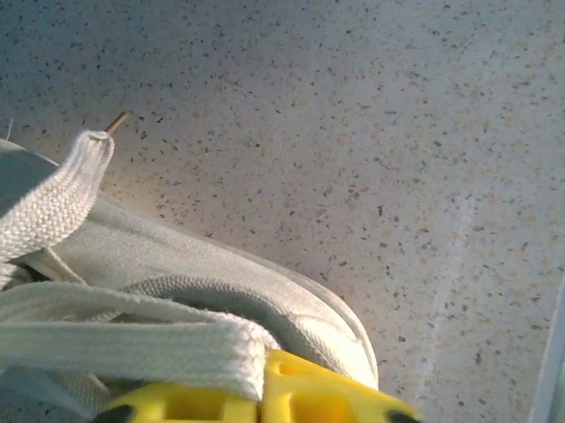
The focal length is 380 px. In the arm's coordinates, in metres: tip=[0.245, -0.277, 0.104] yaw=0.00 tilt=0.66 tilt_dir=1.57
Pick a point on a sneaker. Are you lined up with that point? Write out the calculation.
Sneaker: pixel (235, 281)
Where the gripper would land if lowered vertically: (260, 337)
Error right in the picture ≈ -0.007 m
Error up in the picture ≈ 0.023 m
Picture right, in the arm's axes = (cos(yaw), sin(yaw)) = (cos(0.00), sin(0.00)) = (1.000, 0.000)
Picture up, in the arm's axes = (-sin(yaw), cos(yaw)) = (0.000, 1.000)
Move = error right × picture right + error up × picture up = -0.007 × (1.000, 0.000) + 0.023 × (0.000, 1.000) = (-0.007, 0.023) m
New position = tip + move = (0.245, -0.277) + (-0.007, 0.023) = (0.238, -0.254) m
Length of the move = √((-0.007)² + 0.023²) = 0.024 m
Lined up (within 0.02 m)? 0.024 ≥ 0.02, so no
